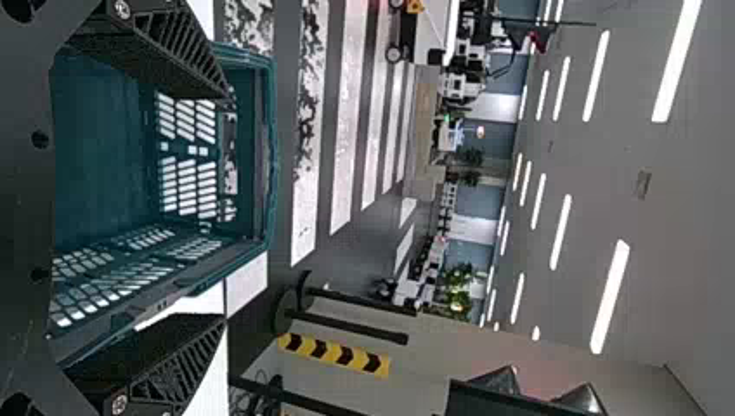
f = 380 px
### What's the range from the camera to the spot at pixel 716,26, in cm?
The spot at pixel 716,26 lies at roughly 279.6 cm from the camera.

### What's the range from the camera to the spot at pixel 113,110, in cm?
The spot at pixel 113,110 lies at roughly 37.0 cm from the camera.

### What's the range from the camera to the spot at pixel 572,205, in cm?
The spot at pixel 572,205 lies at roughly 560.2 cm from the camera.

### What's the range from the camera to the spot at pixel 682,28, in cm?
The spot at pixel 682,28 lies at roughly 321.5 cm from the camera.

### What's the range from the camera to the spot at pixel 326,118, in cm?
The spot at pixel 326,118 lies at roughly 284.9 cm from the camera.

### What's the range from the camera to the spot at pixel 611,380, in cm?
The spot at pixel 611,380 lies at roughly 249.3 cm from the camera.

